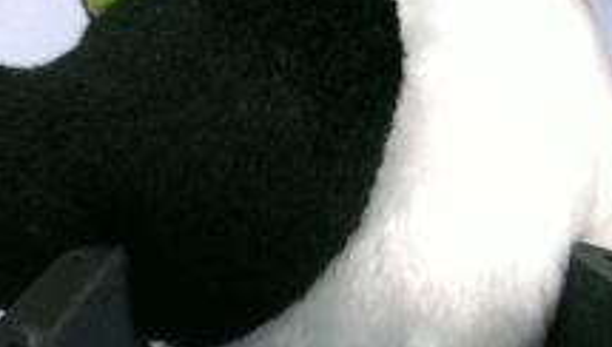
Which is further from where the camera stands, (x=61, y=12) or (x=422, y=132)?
(x=61, y=12)

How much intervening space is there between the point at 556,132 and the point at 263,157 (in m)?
0.045

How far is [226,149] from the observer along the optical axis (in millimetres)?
86

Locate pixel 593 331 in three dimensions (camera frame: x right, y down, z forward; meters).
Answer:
(0.039, 0.021, 0.083)

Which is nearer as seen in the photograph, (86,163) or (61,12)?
(86,163)

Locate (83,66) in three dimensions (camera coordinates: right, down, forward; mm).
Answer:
(-31, -15, 86)

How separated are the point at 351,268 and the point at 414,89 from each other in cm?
3.0

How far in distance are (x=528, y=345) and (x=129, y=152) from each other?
0.063 metres

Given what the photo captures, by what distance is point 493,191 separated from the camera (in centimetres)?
8.9

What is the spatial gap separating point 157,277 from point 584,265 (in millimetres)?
59

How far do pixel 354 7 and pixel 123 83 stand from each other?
0.109 ft

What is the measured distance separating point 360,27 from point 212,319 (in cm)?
4.5

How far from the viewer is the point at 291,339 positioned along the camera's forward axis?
0.085 m

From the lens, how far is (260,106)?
8.3 centimetres

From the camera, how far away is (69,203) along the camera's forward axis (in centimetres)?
8.2

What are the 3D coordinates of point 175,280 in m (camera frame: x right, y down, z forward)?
(-0.018, 0.015, 0.083)

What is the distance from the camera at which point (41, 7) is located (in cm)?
27.2

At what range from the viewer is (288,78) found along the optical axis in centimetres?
8.3

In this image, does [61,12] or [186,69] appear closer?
[186,69]

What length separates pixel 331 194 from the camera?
0.092m

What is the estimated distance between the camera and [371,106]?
0.085 meters
